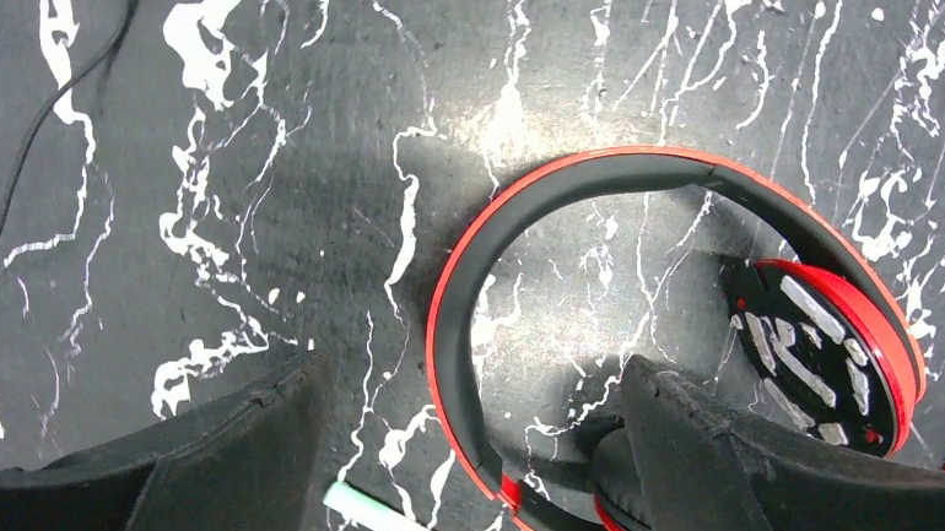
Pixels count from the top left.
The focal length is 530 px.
Sliding the camera sideways to centre the red headphones, which way should it move, left or right? Right.
Viewed from the camera, which direction does the dark ear cup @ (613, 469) move if it trades places with the red headphones: right or left? Right.
With respect to the dark ear cup, does a rightward slide of the gripper in the camera image move it away from it or toward it? Toward it.
